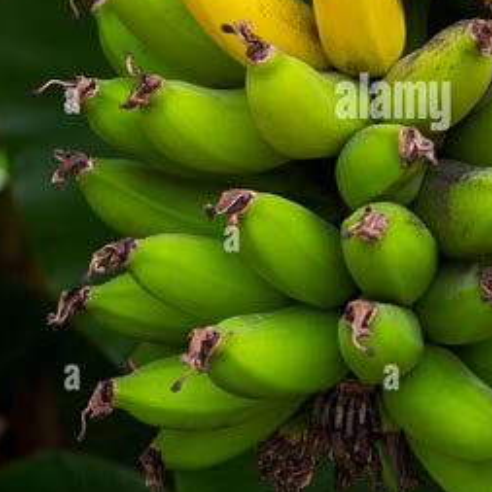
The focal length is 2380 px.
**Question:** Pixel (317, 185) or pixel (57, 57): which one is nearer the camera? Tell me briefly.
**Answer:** Pixel (317, 185) is the nearer one.

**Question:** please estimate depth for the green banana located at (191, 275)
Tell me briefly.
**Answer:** Around 114.5 cm.

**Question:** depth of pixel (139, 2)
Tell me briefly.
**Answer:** Estimated at 117.6 cm.

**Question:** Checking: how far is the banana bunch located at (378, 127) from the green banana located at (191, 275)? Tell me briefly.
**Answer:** About 12.2 cm.

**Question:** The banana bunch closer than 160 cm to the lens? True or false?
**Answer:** true

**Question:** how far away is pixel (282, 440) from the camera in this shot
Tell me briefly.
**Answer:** About 119.5 cm.

